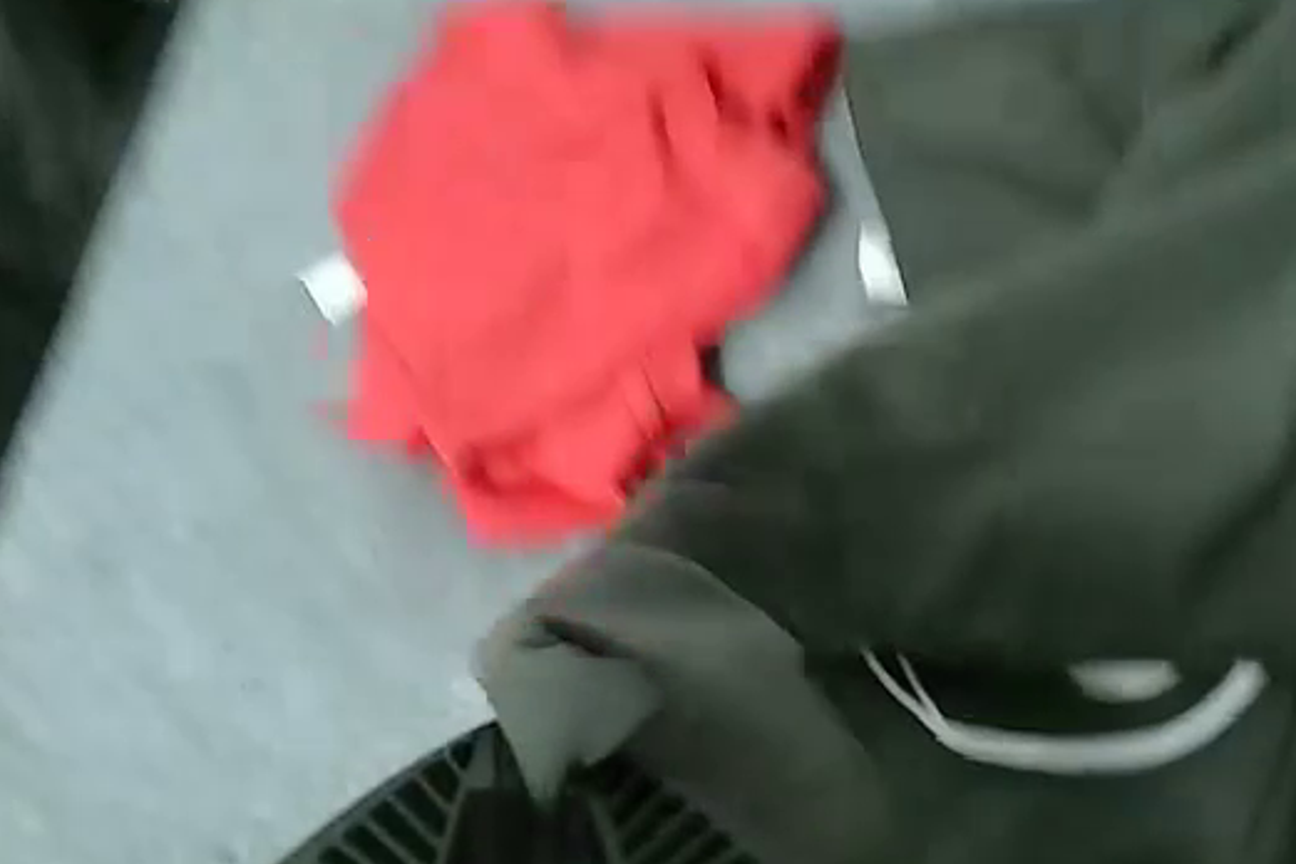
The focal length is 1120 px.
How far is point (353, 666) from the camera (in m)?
0.36
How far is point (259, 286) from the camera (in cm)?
41.8
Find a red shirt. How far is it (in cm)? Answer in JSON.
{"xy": [554, 261], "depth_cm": 33.4}
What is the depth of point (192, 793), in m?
0.38
